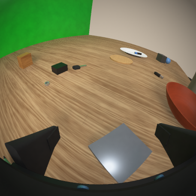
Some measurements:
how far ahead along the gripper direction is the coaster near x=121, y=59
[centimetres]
Projected onto the approach axis, the distance from the fingertips to the coaster near x=121, y=59 comes to 26.8 centimetres.

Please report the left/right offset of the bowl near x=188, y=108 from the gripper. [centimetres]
The TCP must translate sideways to align with the bowl near x=188, y=108, by 21.3 centimetres to the right.

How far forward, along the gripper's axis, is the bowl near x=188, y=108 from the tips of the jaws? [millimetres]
The gripper's remaining advance to be level with the bowl near x=188, y=108 is 74 millimetres.

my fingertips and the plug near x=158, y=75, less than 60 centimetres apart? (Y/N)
Y.

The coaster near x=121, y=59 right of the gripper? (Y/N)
Y.

